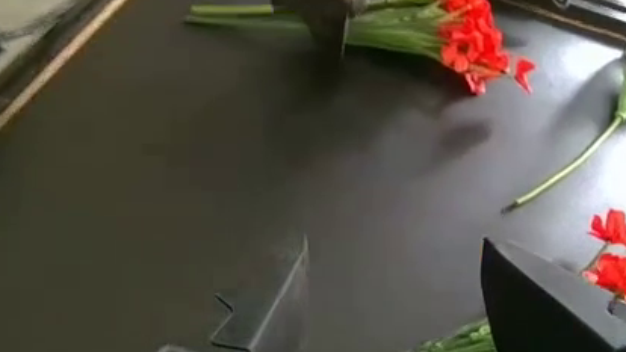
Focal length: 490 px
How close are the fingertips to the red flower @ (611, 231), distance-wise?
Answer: 25.9 centimetres.
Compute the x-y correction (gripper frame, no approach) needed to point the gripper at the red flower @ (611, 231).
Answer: 14.7 centimetres to the right, 9.2 centimetres down.
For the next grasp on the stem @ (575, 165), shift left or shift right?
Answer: Right.
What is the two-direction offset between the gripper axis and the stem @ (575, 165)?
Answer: 15.9 centimetres to the right, 8.1 centimetres down.
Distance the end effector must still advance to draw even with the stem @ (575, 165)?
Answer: 28.9 centimetres.
